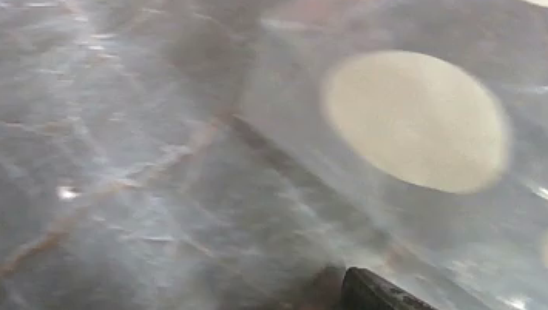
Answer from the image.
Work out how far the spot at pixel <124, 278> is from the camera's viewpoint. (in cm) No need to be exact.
approx. 15cm

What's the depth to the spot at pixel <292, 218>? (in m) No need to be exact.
approx. 0.16m

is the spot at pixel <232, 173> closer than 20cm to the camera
yes

